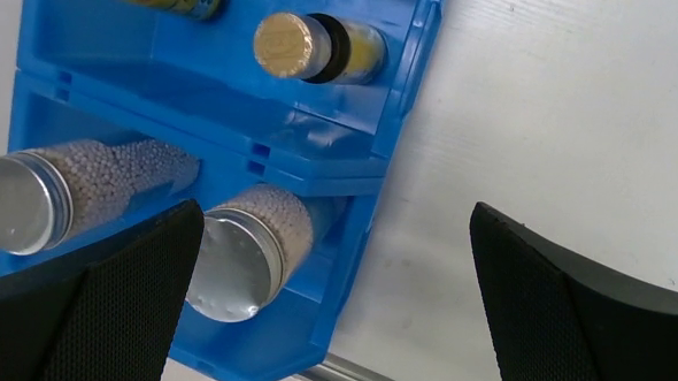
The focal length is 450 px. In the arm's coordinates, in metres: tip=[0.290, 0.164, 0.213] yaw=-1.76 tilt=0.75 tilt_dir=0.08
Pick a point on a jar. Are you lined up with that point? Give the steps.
Jar: pixel (51, 193)
Where the gripper would land, going straight down: (411, 140)
Offset right in the image ≈ -0.177 m
Offset up in the image ≈ -0.018 m
Image right, in the arm's axes = (cos(yaw), sin(yaw)) = (cos(-1.76), sin(-1.76)) = (-0.188, -0.982)
Image up, in the arm's axes = (-sin(yaw), cos(yaw)) = (0.982, -0.188)
Move = offset right · image right + offset up · image up = -0.177 · (-0.188, -0.982) + (-0.018) · (0.982, -0.188) = (0.016, 0.177) m
Goal = tip + move = (0.290, 0.164) + (0.016, 0.177) = (0.306, 0.341) m
Distance to move = √(0.016² + 0.177²) = 0.178 m
Lined up (within 0.02 m)? 0.178 ≥ 0.02, so no
